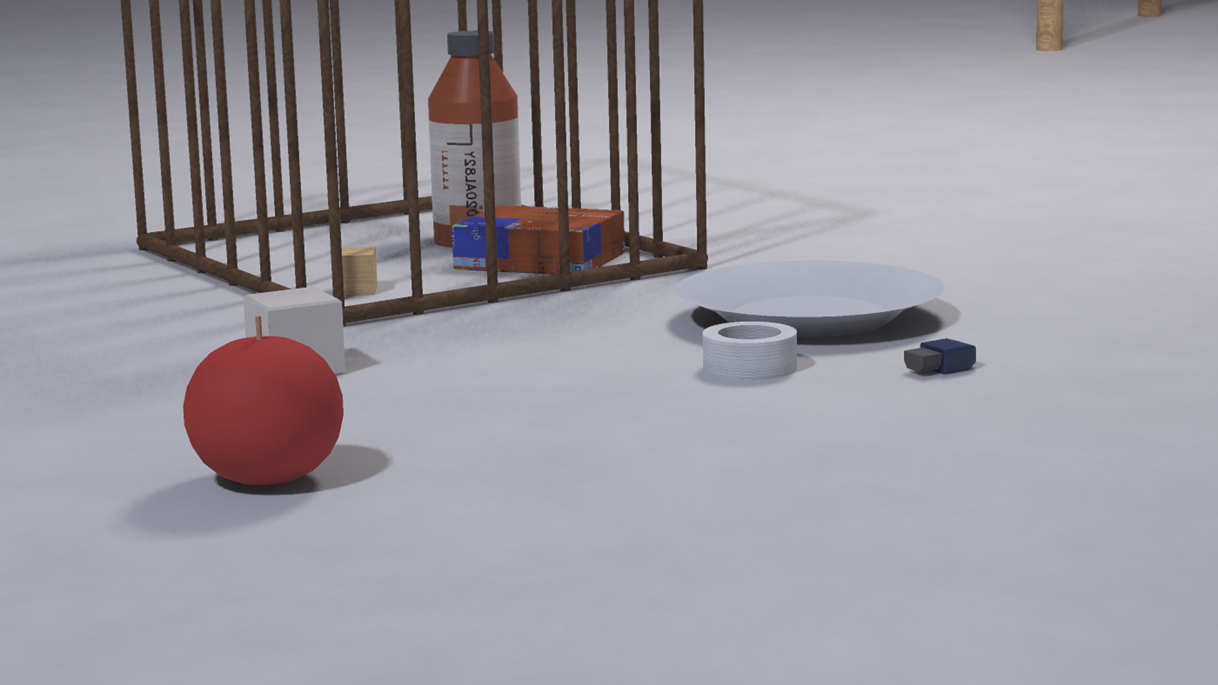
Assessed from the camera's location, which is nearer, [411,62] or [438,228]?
[411,62]

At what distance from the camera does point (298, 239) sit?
132.8 cm

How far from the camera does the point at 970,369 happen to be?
117.3cm

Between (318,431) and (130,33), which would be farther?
(130,33)

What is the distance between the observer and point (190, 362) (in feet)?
4.03

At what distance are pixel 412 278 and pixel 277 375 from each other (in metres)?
0.35

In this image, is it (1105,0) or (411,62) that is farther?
(1105,0)

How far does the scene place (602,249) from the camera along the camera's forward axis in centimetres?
144.5

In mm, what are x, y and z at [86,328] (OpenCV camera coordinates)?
(-293, -8, 1313)

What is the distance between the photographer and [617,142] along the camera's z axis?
4.894 feet

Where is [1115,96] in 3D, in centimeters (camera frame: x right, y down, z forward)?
(46.5, -22.6, 214.7)

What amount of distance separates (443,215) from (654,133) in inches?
6.22

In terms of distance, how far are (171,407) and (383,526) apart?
9.13 inches

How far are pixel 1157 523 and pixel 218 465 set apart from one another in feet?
1.27

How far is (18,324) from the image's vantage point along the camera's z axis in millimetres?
1326

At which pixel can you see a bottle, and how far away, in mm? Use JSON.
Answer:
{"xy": [465, 137], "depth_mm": 1495}

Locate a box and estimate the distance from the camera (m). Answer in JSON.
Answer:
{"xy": [539, 239], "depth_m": 1.422}

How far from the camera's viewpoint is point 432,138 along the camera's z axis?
151.1cm

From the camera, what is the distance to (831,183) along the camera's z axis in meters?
1.72
